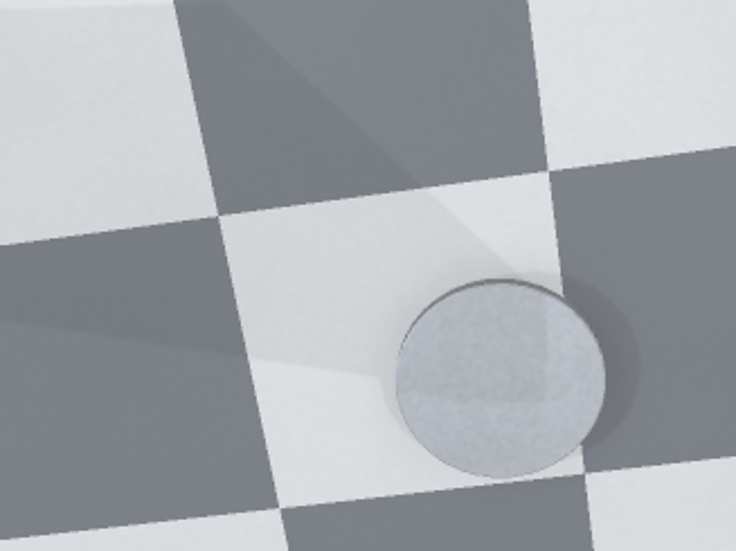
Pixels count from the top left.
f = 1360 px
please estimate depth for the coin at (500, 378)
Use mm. 131 mm
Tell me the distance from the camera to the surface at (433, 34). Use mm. 123 mm
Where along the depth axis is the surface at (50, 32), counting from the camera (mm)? 126 mm
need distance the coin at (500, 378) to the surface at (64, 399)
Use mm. 44 mm
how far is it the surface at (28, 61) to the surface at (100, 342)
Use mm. 28 mm
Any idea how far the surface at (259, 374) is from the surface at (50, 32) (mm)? 38 mm
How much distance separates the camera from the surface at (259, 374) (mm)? 135 mm
